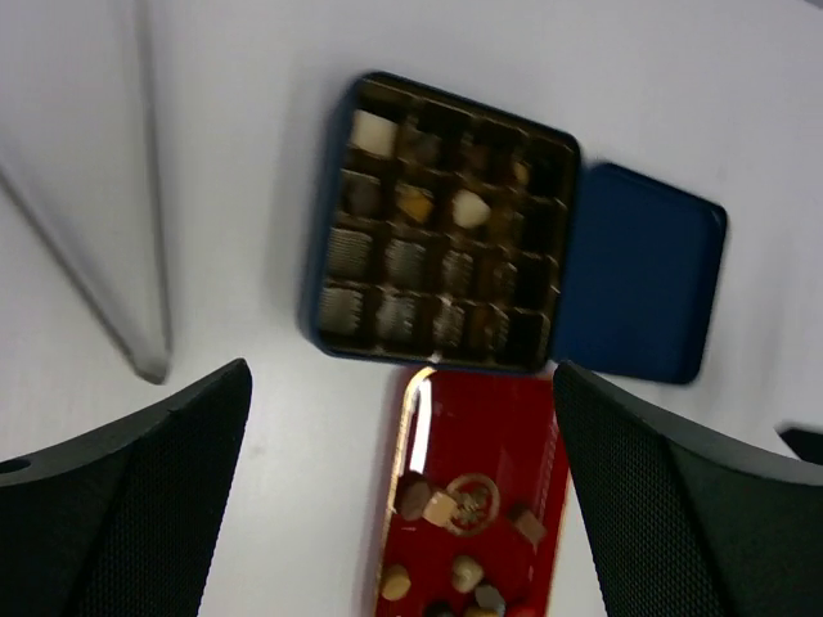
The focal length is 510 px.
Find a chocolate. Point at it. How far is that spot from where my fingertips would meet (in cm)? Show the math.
Where the fingertips would meet: at (401, 373), depth: about 14.9 cm
Chocolate: at (466, 570), depth: about 41.6 cm
Forward = object depth - fingertip depth = 41.6 - 14.9 = 26.7 cm
Right of the fingertips: about 4.8 cm
Down from the fingertips: about 19.6 cm
Distance = sqrt(forward^2 + right^2 + down^2) = sqrt(26.7^2 + 4.8^2 + 19.6^2) = 33.5 cm
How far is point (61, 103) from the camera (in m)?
0.301
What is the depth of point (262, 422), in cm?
35.9
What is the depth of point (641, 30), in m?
0.455
